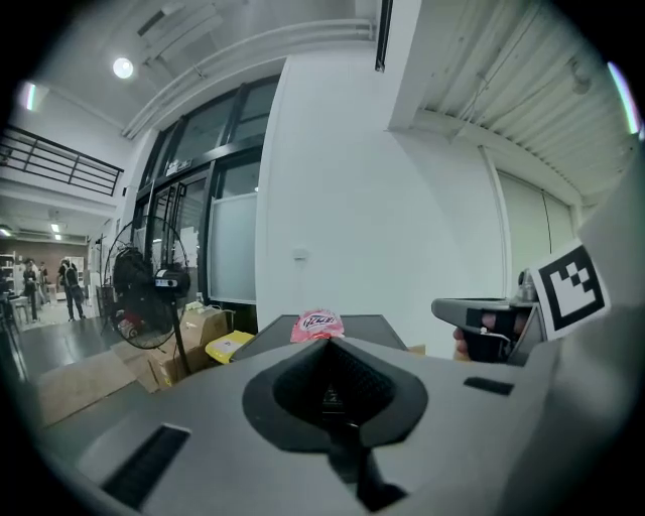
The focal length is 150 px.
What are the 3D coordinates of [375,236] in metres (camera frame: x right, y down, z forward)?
(0.370, -0.181, 1.079)

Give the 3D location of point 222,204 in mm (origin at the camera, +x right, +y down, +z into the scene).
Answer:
(-1283, -711, 1627)

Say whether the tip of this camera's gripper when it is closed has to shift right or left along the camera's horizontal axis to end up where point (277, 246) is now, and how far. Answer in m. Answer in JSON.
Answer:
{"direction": "left", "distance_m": 0.380}

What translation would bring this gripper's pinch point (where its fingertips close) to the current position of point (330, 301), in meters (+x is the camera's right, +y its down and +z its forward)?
(0.030, 0.252, 0.998)

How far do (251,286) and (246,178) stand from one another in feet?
4.408

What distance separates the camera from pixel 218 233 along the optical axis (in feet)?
5.308

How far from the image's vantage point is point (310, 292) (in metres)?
1.126

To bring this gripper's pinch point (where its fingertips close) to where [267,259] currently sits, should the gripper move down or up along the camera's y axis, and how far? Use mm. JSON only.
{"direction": "up", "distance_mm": 64}

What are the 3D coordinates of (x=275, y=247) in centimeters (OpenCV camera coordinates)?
(-38.9, -10.6, 116.5)

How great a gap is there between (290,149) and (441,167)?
1.359 m

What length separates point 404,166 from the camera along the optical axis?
1.060 meters

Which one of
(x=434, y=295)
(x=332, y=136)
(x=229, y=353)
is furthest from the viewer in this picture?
(x=332, y=136)

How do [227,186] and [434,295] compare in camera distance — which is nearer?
[434,295]

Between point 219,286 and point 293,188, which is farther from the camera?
point 219,286

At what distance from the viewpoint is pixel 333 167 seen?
1126 mm

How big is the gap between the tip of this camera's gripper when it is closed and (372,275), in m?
1.025

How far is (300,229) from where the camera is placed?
3.759ft

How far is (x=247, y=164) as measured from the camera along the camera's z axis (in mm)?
1686

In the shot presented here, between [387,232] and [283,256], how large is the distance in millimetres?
807

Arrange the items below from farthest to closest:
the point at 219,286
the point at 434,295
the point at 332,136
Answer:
1. the point at 219,286
2. the point at 332,136
3. the point at 434,295

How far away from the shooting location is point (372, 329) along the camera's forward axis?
63.0 centimetres

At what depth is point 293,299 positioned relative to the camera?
44.85 inches

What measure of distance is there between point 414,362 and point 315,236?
3.606 feet

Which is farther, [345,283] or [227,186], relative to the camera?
[227,186]

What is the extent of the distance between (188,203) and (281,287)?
6.640 feet

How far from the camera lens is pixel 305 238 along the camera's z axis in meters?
1.139

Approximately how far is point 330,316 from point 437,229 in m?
1.061
